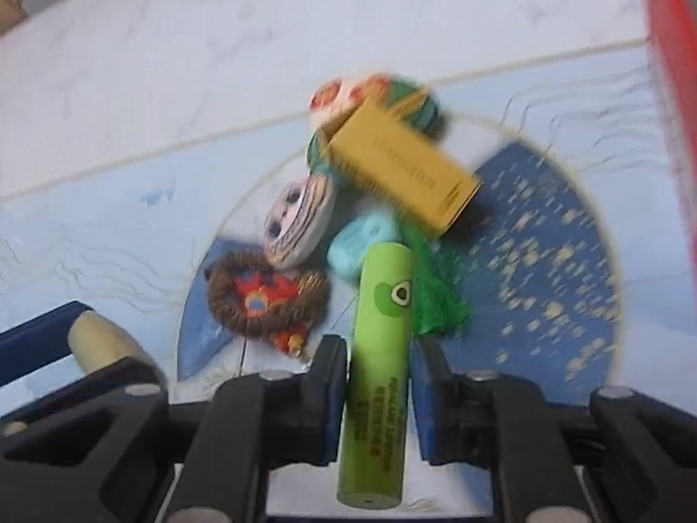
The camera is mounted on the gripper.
Operator: If the green tassel is ranked as more distant from the camera than the lime-green tube, is that ranking correct or wrong?
Robot: correct
Operator: Printed on a clear overhead transparency and flipped over, which side of the green tassel would the skull-face plush show up on, left or right?
Robot: right
Operator: If paint floods the photo upward from the bottom, does the skull-face plush stay clear of it longer than the lime-green tube?
Robot: yes
Operator: Would it be a mistake to describe the skull-face plush as being to the right of the green tassel in this photo?
Robot: yes
Operator: Cutting a taut straight cable from the camera to each object, which object, the lime-green tube or the skull-face plush, gets the longer cable?
Robot: the skull-face plush
